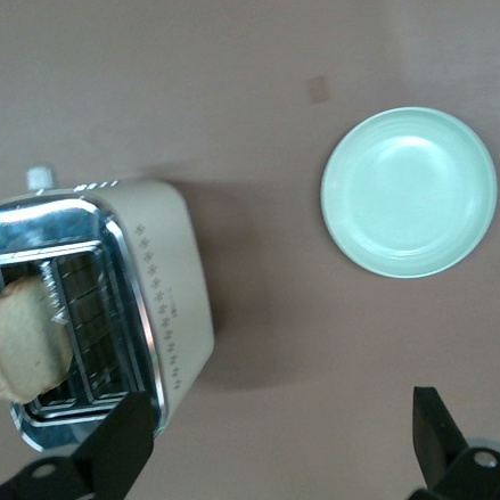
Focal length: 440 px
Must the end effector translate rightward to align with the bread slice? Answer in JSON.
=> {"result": false}
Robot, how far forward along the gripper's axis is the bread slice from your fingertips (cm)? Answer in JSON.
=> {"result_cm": 20.6}
